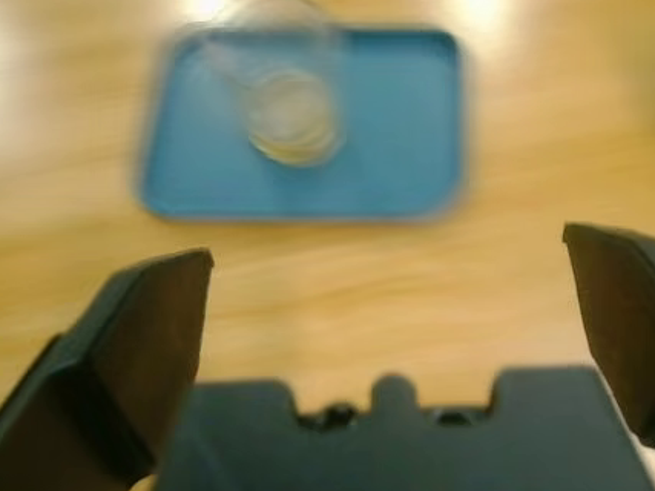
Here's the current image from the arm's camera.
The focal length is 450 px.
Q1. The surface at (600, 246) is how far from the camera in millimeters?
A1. 99 mm

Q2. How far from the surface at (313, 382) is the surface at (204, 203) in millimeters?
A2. 151 mm

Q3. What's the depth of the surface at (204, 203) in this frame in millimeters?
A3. 344 mm

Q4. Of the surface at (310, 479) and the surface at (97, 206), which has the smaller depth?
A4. The surface at (310, 479)

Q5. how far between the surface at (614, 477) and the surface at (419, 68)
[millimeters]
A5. 364 mm

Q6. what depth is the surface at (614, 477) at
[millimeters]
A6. 42 mm

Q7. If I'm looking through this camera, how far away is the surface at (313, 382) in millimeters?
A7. 291 mm

